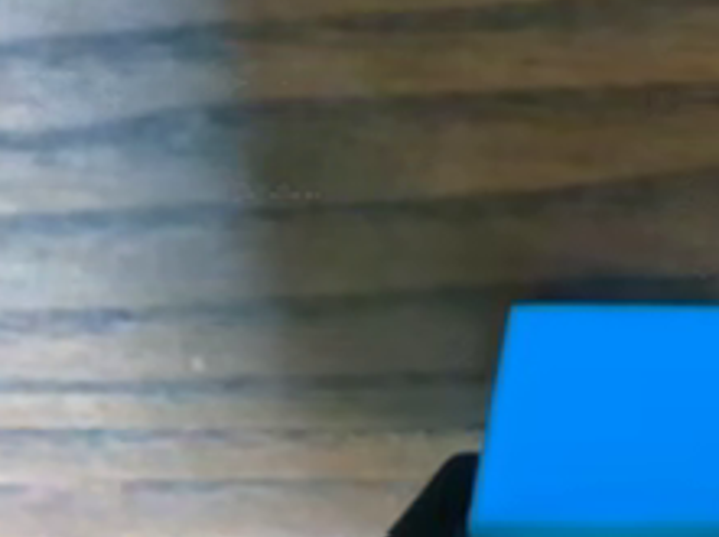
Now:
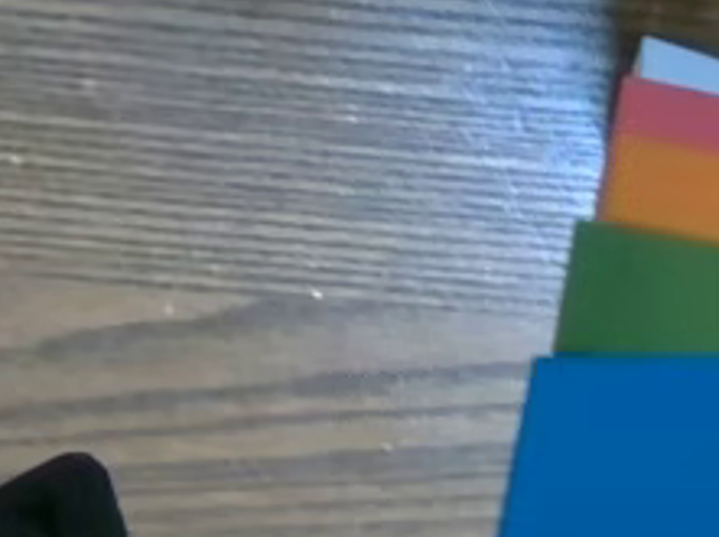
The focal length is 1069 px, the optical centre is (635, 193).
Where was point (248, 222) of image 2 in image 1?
out of view
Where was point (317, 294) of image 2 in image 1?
out of view
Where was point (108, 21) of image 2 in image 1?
out of view
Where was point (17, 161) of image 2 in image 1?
out of view
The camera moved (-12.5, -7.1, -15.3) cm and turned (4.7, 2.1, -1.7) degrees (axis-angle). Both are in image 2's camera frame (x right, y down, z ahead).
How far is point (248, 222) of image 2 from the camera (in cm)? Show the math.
Match in image 1: out of view, so can't triangulate
Depth by eye ≈ 21.5 cm
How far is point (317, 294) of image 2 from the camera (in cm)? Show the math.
Match in image 1: out of view, so can't triangulate
Depth by eye ≈ 22.2 cm
